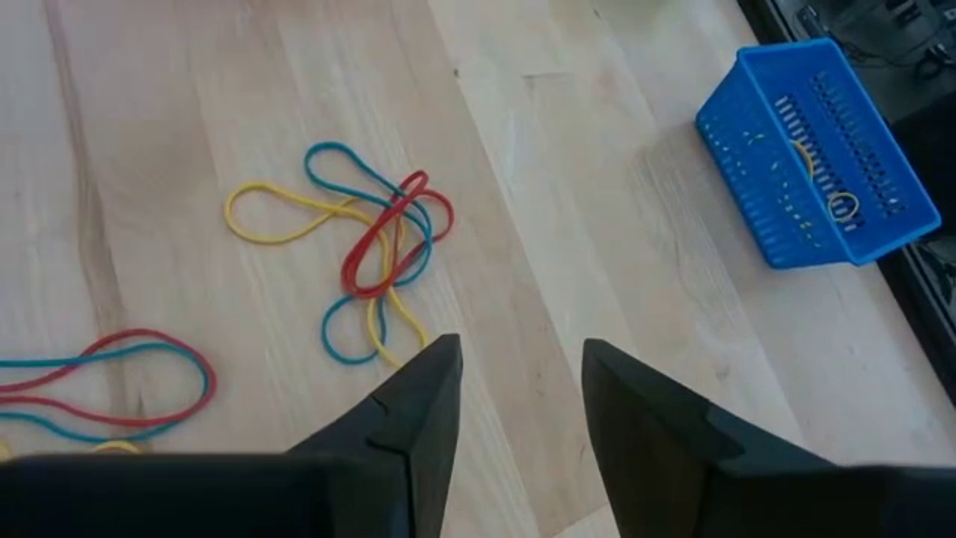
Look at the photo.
Along the approach vector, what's the offset from the TCP to the blue basket at (820, 150) (inches)? 11.1
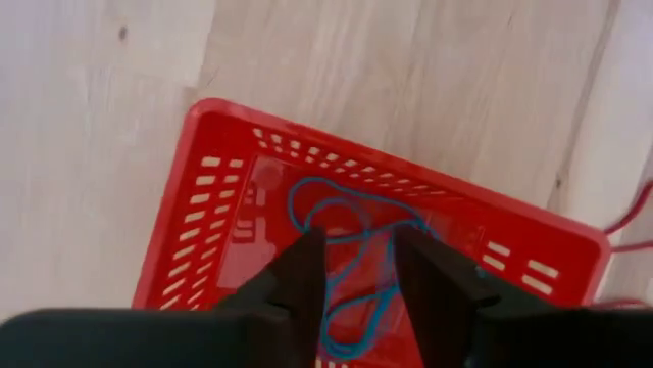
Along the approach vector, what's the offset from the TCP to the red basket at (204, 184) (inches)? 0.6
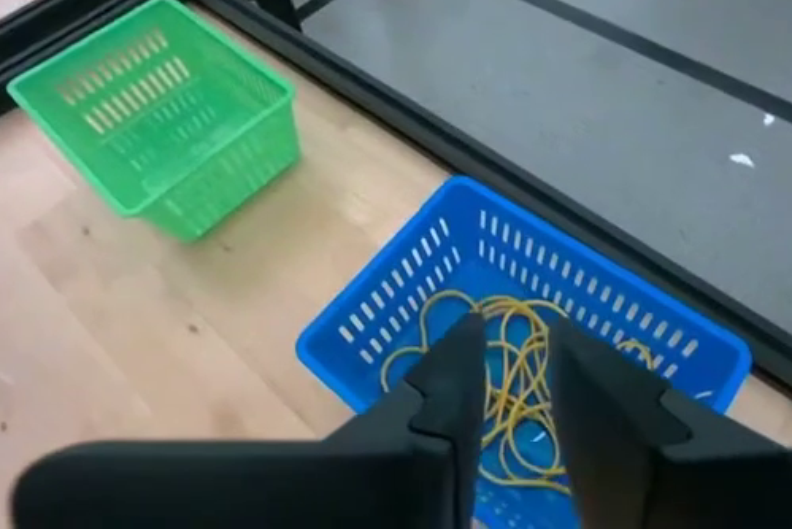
Along the approach vector, what's the offset from the TCP to the green basket at (157, 110) (inches)? 11.0
